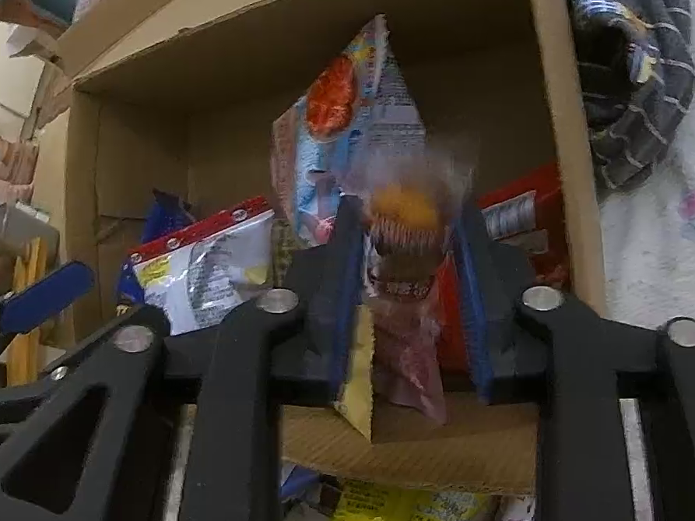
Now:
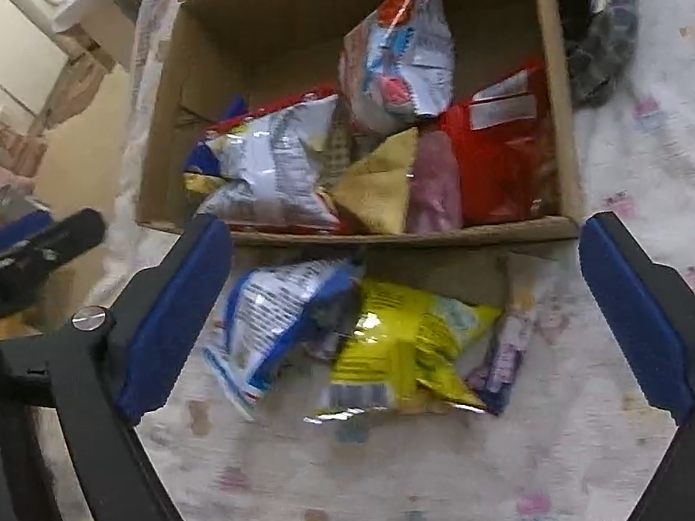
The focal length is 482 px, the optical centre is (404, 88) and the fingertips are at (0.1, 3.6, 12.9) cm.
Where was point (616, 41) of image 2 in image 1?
[665, 118]
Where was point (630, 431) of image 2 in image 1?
out of view
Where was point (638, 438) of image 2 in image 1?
out of view
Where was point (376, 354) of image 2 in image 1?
out of view
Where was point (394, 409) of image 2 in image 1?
out of view
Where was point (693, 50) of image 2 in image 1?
out of view
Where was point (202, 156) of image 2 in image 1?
[131, 284]
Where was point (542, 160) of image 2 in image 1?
[558, 281]
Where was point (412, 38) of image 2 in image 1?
[358, 145]
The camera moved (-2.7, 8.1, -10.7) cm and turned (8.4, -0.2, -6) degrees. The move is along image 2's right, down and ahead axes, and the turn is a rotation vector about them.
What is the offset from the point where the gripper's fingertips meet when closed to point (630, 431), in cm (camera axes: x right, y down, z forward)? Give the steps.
Same point in image 1: out of view, so can't triangulate
Depth by eye ~ 16.5 cm
Right of the camera ~ 10.7 cm
Down from the camera ~ 16.2 cm
Offset = (right, down, depth) - fingertips = (10.7, 16.2, 16.5) - (0.1, 3.6, 12.9) = (10.6, 12.6, 3.6) cm
Between the fingers? no
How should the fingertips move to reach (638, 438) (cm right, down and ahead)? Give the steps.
Same point in image 1: out of view, so can't triangulate
Depth by eye ~ 16.0 cm
Right of the camera ~ 10.9 cm
Down from the camera ~ 16.3 cm
Offset = (right, down, depth) - fingertips = (10.9, 16.3, 16.0) - (0.1, 3.6, 12.9) = (10.8, 12.7, 3.1) cm
Between the fingers? no
